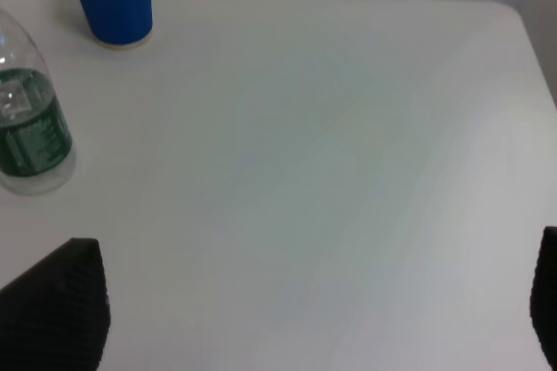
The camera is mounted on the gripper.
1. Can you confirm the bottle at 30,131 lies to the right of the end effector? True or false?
false
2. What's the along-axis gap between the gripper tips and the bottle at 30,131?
26.6cm
